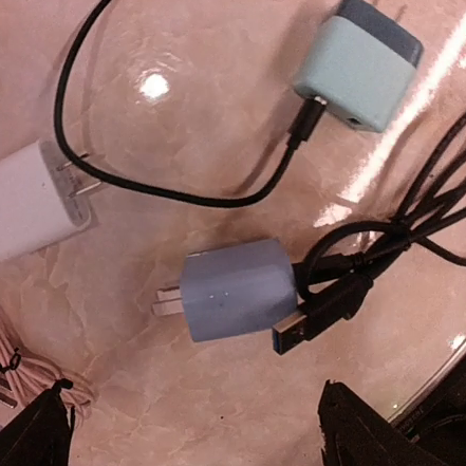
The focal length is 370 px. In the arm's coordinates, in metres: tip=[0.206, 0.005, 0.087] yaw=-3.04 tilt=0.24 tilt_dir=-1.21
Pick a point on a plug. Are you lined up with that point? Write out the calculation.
Plug: pixel (362, 60)
Where the gripper would land: (199, 333)
Error right in the image: about 0.064 m
Error up in the image: about 0.102 m
Image right, in the arm's axes = (cos(yaw), sin(yaw)) = (cos(-3.04), sin(-3.04)) = (-0.995, -0.101)
Image up, in the arm's axes = (-sin(yaw), cos(yaw)) = (0.101, -0.995)
Move = error right * image right + error up * image up = 0.064 * (-0.995, -0.101) + 0.102 * (0.101, -0.995) = (-0.053, -0.108) m
New position = tip + move = (0.206, 0.005) + (-0.053, -0.108) = (0.153, -0.103) m
Distance to move = sqrt((-0.053)^2 + (-0.108)^2) = 0.120 m
Lined up (within 0.02 m)? 0.120 >= 0.02, so no
